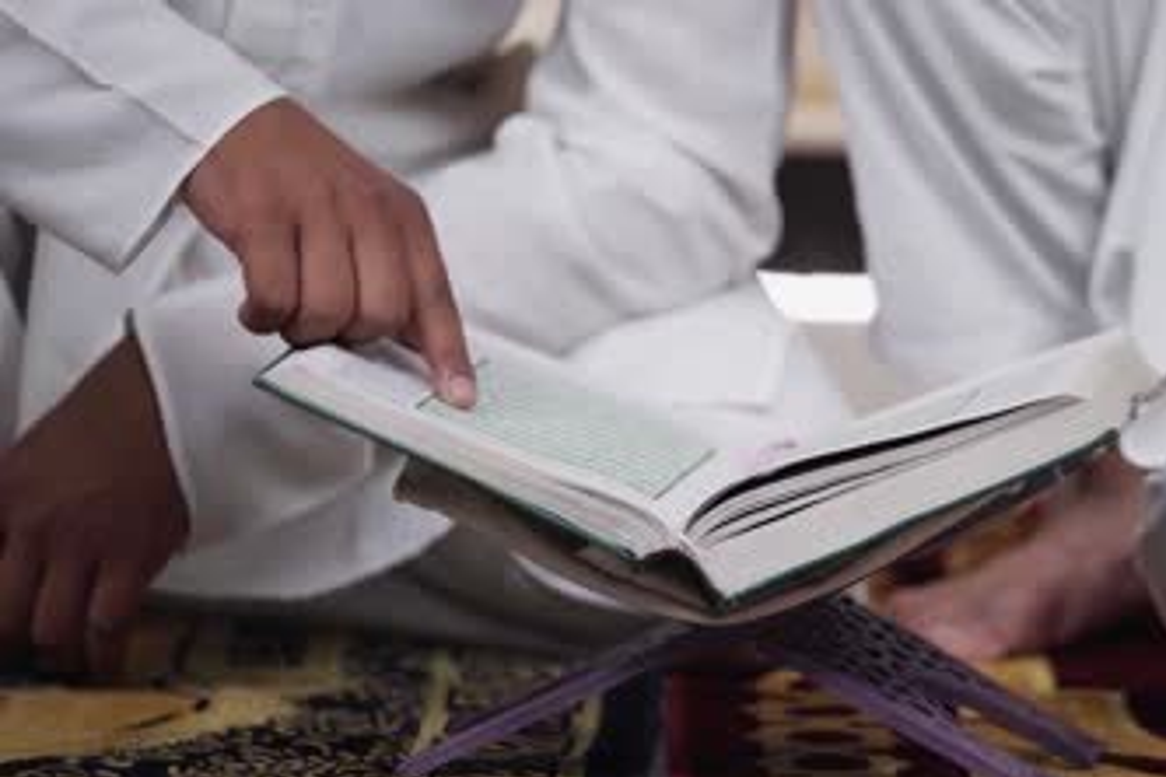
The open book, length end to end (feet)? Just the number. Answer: 1.1
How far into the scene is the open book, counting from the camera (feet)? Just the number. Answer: 6.1
